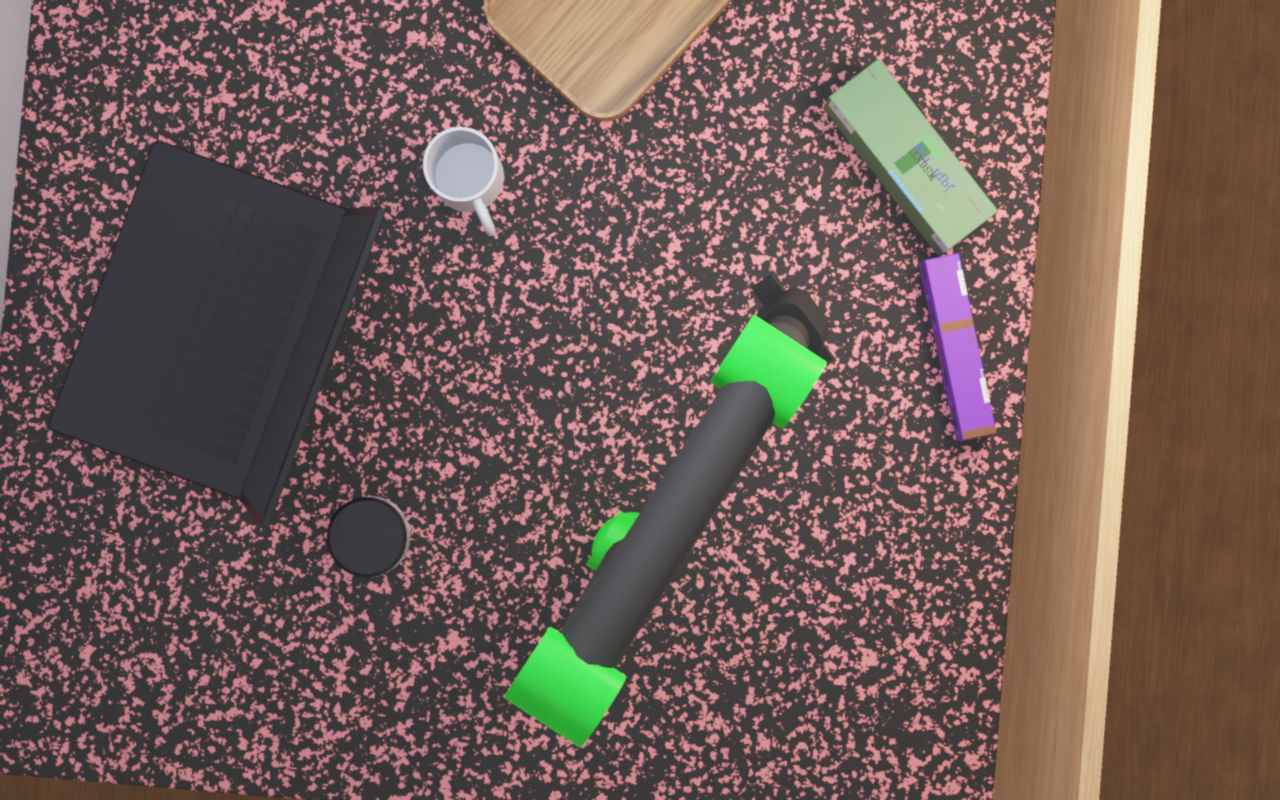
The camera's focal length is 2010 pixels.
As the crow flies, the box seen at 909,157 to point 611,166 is 0.32 metres.
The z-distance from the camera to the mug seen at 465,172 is 2.15 metres.
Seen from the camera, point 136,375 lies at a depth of 2.14 metres.
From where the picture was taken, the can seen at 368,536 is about 2.11 metres away.
